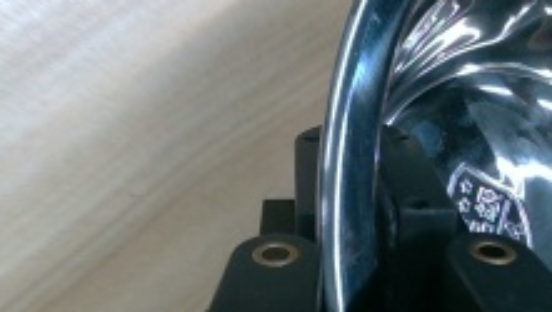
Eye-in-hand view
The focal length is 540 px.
The distance from the camera to the surface at <1, 205> is 11.6 cm.
The distance from the camera to the surface at <523, 280> is 6.9 cm.
The distance from the camera to the surface at <216, 53> is 13.7 cm.
The distance from the camera to the surface at <203, 136> is 13.1 cm.
The distance from the camera to the surface at <166, 131> is 12.9 cm.
The distance from the camera to the surface at <141, 260> is 12.1 cm.
